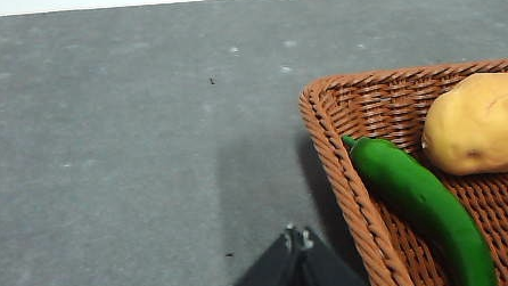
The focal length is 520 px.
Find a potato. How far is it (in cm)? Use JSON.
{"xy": [496, 121], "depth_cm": 30.7}
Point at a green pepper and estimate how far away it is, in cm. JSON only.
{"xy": [394, 176], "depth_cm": 30.0}
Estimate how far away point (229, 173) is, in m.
0.373
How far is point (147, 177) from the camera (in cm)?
37.1
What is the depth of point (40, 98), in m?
0.480
